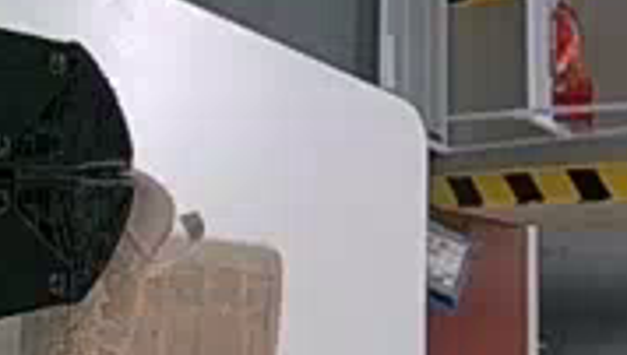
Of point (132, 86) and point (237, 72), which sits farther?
point (237, 72)

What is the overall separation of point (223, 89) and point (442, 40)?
1953mm

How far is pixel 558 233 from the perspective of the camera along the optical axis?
339.1cm

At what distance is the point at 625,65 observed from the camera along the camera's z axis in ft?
6.571

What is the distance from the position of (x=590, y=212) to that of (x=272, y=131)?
1.963 metres

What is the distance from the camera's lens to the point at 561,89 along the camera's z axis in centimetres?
188.5

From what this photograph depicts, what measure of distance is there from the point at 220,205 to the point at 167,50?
3.53 inches

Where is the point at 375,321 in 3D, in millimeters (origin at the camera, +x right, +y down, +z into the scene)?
(46, 104, 551)

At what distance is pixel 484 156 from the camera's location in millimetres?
2203

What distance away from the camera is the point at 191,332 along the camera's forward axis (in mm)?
397

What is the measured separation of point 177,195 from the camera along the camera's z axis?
41.1cm

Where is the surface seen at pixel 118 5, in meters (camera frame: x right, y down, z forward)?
(-0.096, -0.086, 0.390)

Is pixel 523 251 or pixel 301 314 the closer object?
pixel 301 314

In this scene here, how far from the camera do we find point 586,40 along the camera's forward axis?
81.97 inches

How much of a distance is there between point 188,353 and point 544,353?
3.026m

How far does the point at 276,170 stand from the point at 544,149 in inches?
68.91

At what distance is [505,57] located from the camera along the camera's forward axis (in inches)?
87.54

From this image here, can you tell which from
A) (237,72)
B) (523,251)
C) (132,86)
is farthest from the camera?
(523,251)

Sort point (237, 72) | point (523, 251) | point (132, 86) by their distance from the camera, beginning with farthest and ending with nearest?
1. point (523, 251)
2. point (237, 72)
3. point (132, 86)

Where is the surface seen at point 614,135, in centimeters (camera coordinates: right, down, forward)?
(80.9, -11.4, 197.8)

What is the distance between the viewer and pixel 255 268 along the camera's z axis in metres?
0.436

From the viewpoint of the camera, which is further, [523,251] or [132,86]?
[523,251]

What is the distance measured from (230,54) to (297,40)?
1423 millimetres
